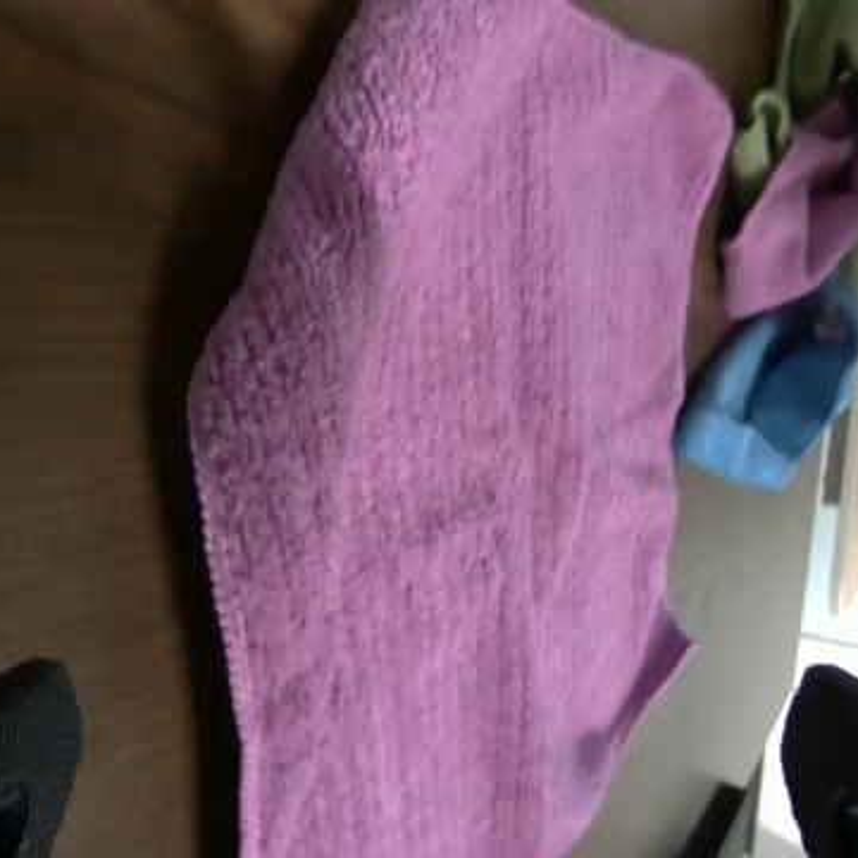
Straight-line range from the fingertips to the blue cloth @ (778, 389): 43 cm.
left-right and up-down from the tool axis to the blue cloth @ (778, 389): Right by 21 cm, down by 11 cm.
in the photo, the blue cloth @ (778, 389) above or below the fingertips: Above.
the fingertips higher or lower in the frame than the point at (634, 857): Higher.
